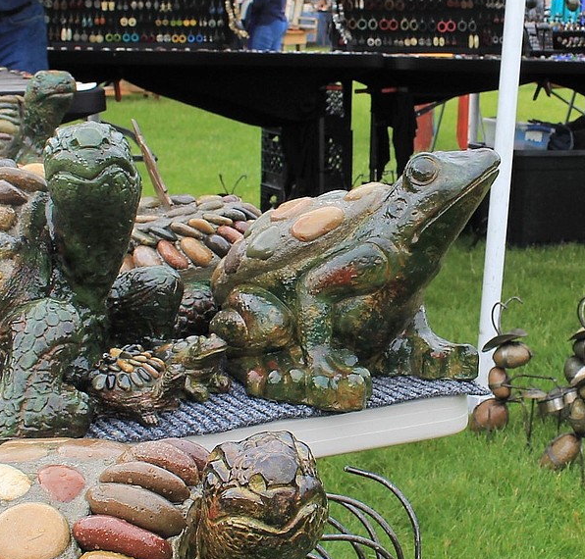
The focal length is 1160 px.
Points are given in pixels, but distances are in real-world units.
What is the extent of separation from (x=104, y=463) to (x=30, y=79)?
1.19 meters

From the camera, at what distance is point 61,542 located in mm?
1075

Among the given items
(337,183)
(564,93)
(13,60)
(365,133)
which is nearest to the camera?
(13,60)

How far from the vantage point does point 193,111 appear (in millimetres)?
11537

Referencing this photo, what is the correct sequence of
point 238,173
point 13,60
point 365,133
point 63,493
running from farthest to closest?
1. point 365,133
2. point 238,173
3. point 13,60
4. point 63,493

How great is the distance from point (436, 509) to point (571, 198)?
323 centimetres

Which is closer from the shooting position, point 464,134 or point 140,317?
point 140,317

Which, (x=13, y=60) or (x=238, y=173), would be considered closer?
(x=13, y=60)

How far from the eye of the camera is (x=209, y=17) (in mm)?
5245

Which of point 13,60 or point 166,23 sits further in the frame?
point 166,23

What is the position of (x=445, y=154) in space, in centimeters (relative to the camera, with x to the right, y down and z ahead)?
(23, -19, 175)

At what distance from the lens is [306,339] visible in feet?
5.72

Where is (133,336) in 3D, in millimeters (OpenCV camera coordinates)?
(-238, 86, 1739)

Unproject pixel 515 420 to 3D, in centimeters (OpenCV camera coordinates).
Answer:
(64, 41, 337)

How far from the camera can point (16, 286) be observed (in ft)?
4.96

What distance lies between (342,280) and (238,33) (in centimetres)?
419

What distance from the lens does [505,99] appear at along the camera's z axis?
3.16 m

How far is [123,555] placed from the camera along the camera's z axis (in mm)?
1072

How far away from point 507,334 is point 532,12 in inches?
137

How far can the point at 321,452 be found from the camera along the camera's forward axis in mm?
1716

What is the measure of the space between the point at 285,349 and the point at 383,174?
414 cm

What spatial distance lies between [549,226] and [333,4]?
4.89ft

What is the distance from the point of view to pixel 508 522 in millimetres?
2693
